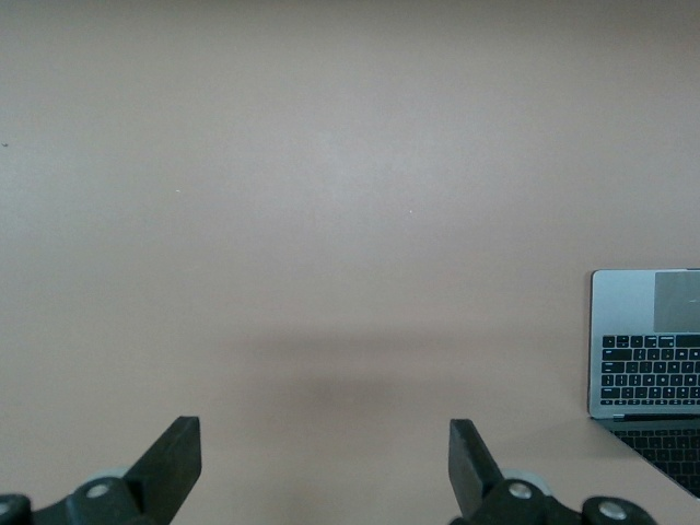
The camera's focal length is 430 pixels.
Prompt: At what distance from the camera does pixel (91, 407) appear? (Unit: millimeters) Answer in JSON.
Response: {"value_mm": 627}

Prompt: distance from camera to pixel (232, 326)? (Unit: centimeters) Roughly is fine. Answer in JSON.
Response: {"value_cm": 61}

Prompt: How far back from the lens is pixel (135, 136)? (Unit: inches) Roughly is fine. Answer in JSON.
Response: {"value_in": 23}

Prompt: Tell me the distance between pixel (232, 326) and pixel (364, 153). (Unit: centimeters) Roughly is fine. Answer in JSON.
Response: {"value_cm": 31}

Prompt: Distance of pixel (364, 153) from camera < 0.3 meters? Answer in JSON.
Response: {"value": false}

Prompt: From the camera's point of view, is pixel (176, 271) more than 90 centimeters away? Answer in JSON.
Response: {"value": false}

